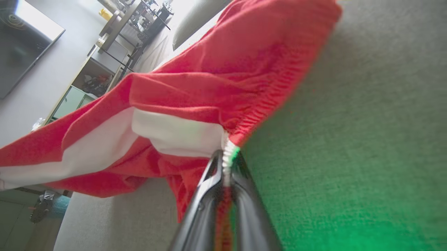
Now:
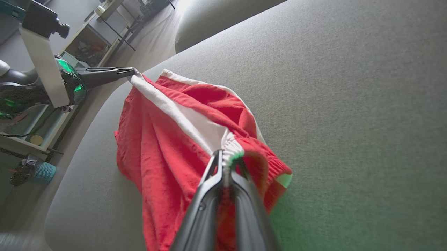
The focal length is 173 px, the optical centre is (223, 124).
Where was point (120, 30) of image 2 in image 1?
[121, 58]
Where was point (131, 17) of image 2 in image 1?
[131, 46]
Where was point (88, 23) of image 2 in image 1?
[90, 57]
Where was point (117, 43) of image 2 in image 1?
[121, 72]
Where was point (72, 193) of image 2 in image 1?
[77, 221]
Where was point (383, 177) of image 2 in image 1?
out of view
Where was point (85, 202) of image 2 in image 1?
[89, 228]
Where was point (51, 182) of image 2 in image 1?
hidden
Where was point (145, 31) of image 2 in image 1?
[145, 55]
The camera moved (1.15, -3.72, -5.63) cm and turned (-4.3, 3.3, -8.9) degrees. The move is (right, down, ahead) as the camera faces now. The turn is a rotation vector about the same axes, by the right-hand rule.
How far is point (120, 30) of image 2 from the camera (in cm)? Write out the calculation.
Match in image 1: (121, 58)
Lens distortion: small
Without the rotation = (121, 58) rotated by (4.3, -3.3, 8.9) degrees = (117, 23)
Parallax in y = 23 - 30 = -7 px, too small to triangulate
Depth by eye: about 214.3 cm
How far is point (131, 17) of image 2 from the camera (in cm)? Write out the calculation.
Match in image 1: (131, 46)
Lens distortion: small
Without the rotation = (131, 46) rotated by (4.3, -3.3, 8.9) degrees = (129, 12)
Parallax in y = 12 - 17 = -5 px, too small to triangulate
Depth by eye: about 231.5 cm
